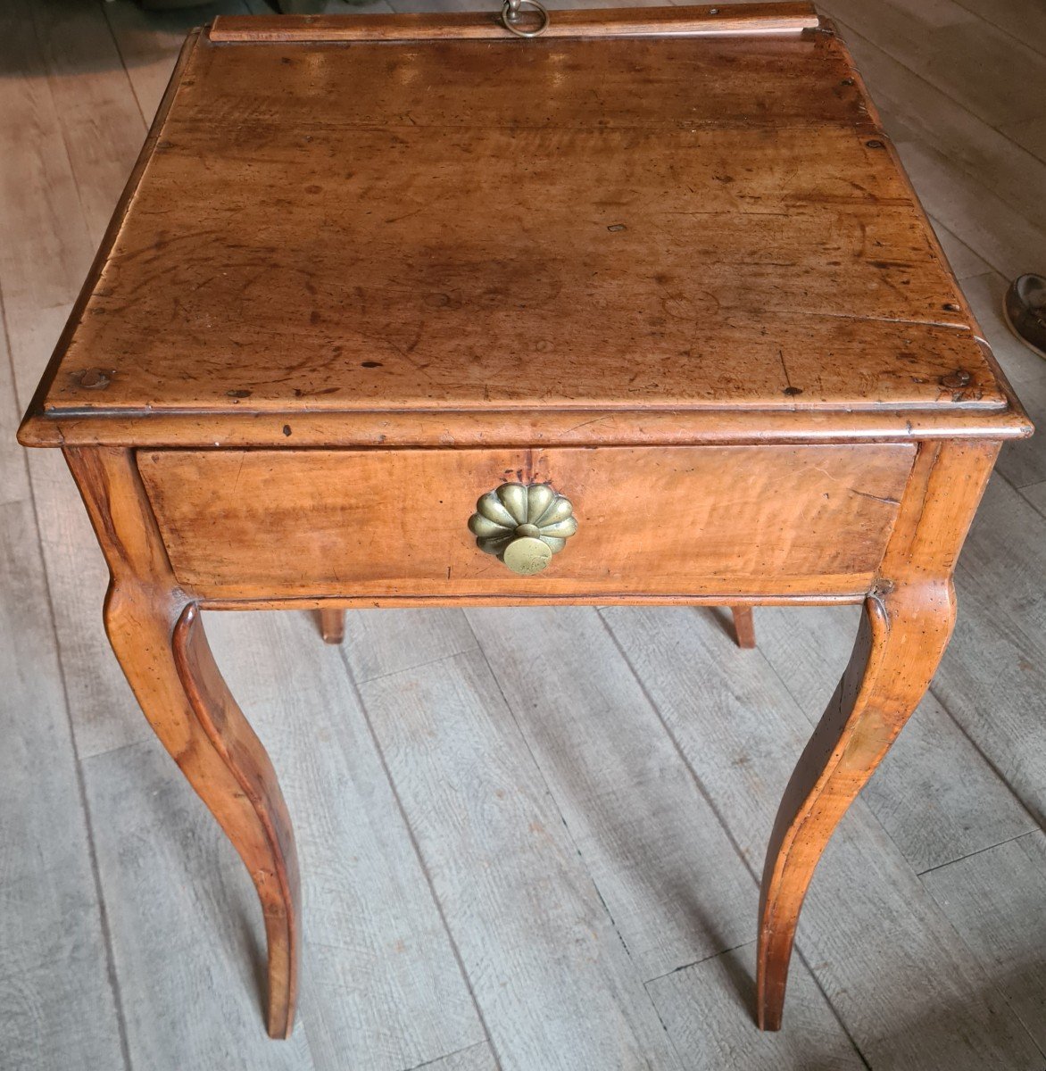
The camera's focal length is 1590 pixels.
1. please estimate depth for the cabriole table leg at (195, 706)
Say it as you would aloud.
One hundred three centimetres.
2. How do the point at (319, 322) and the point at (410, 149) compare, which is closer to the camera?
The point at (319, 322).
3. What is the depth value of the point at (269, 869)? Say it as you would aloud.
One hundred eighteen centimetres.
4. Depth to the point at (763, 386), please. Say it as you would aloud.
Ninety-two centimetres.
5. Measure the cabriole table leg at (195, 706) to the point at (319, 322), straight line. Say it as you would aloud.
Twenty-six centimetres.
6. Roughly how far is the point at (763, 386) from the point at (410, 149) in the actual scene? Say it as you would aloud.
Thirty-five centimetres.
